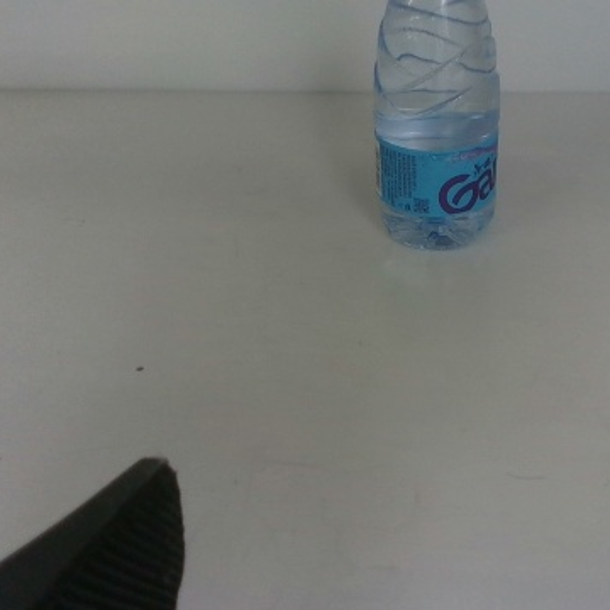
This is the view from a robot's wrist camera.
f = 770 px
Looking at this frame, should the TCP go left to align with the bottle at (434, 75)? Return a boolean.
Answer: false
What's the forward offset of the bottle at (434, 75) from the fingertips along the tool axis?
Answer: 11.5in
